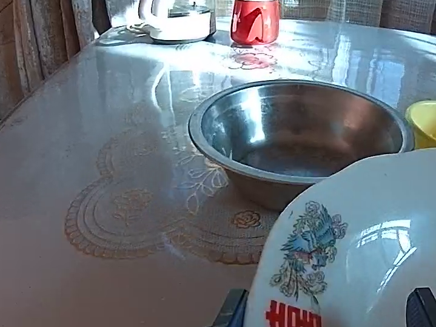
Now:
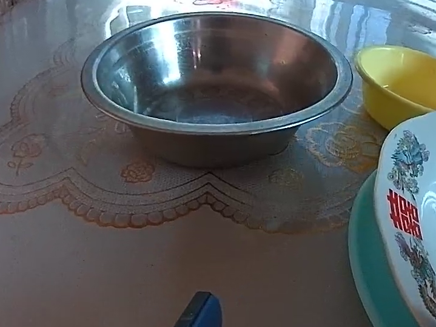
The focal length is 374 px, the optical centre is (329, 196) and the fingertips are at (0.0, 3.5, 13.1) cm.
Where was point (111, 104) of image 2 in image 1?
[225, 159]
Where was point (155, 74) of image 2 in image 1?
[244, 134]
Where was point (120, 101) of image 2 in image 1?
[226, 156]
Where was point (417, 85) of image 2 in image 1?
out of view
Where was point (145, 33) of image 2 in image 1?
[235, 97]
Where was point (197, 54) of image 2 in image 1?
[279, 117]
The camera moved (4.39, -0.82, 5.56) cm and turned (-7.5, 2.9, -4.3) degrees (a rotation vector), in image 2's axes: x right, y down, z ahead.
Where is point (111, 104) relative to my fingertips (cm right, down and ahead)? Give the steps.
Match in image 1: (225, 159)
Lens distortion: too large to triangulate
Estimated depth ≈ 16.4 cm
Right of the camera ≈ -11.2 cm
Down from the camera ≈ -4.7 cm
From the fingertips = (right, down, depth) - fingertips = (-11.2, -4.7, 16.4) - (0.0, 3.5, 13.1) = (-11.2, -8.2, 3.3) cm
Would the fingertips close on that exact spot? no
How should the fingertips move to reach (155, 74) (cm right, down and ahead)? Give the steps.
Match in image 1: (244, 134)
Lens distortion: too large to triangulate
Estimated depth ≈ 24.9 cm
Right of the camera ≈ -13.1 cm
Down from the camera ≈ -9.3 cm
From the fingertips = (right, down, depth) - fingertips = (-13.1, -9.3, 24.9) - (0.0, 3.5, 13.1) = (-13.1, -12.8, 11.8) cm
Would the fingertips close on that exact spot? no
